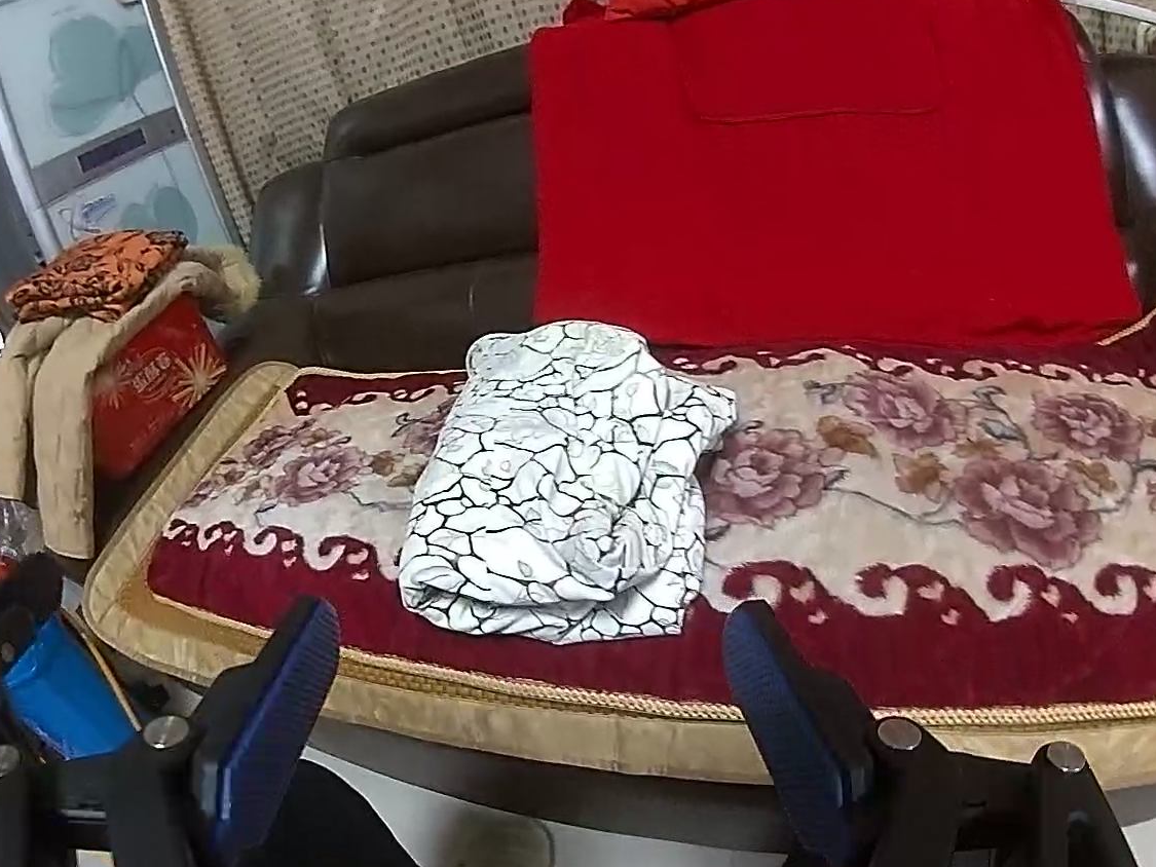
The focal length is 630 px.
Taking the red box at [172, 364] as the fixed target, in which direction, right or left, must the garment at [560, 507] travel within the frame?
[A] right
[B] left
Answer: B
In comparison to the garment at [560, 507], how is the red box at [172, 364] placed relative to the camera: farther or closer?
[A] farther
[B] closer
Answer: A
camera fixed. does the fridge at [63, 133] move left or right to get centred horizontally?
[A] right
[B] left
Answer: A
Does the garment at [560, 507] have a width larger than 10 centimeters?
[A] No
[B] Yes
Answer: B
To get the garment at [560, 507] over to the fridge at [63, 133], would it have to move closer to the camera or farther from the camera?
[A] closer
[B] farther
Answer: B
